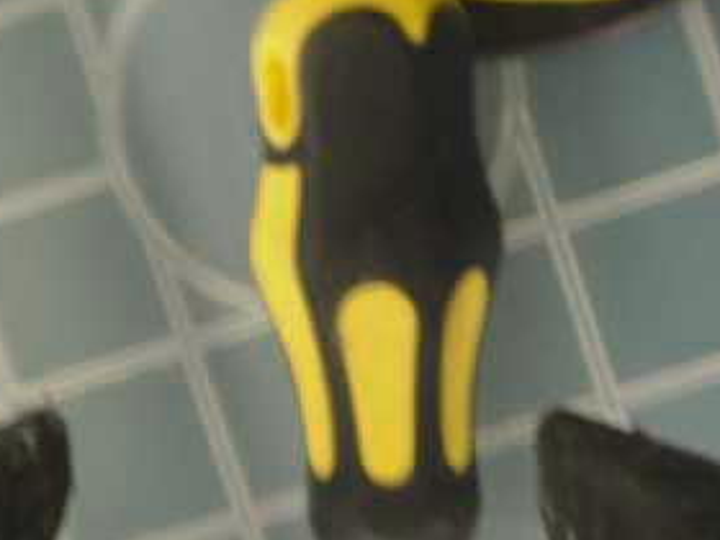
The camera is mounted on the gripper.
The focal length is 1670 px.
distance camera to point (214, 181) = 226 millimeters.
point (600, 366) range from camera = 228 millimeters.
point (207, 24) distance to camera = 224 millimeters.
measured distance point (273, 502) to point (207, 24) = 66 millimeters.
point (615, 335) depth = 227 millimeters.
